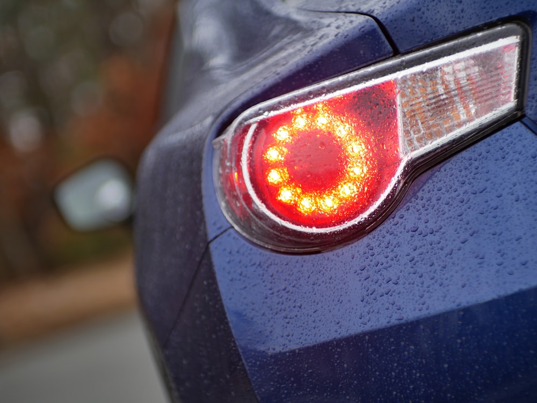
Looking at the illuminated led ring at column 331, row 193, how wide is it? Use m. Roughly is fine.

0.12m

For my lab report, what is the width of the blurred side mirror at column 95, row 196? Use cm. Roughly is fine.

18cm

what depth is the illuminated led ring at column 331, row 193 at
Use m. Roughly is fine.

0.95m

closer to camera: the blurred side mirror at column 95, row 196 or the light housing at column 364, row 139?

The light housing

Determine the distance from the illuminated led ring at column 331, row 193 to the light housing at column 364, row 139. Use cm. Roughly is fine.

7cm

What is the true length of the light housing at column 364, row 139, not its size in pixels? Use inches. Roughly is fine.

15in

